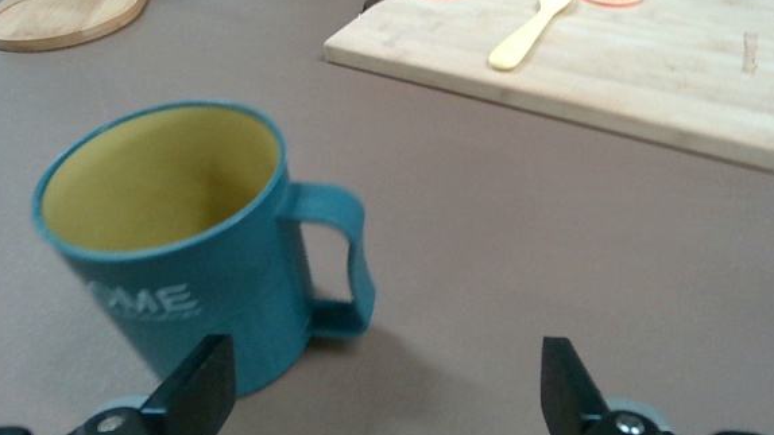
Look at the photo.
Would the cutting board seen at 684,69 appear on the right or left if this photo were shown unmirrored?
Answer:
Right
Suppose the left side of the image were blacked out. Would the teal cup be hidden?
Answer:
Yes
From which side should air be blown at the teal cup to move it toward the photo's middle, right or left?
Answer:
Left
